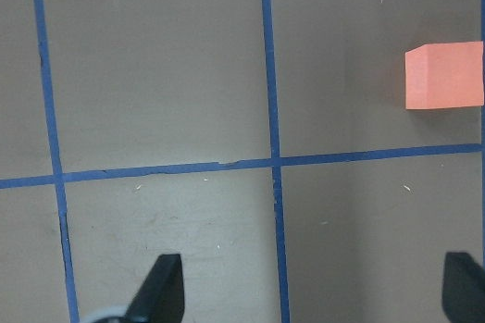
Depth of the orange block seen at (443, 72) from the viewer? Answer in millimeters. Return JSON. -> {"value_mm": 421}
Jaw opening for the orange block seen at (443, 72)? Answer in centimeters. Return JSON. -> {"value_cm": 7.6}
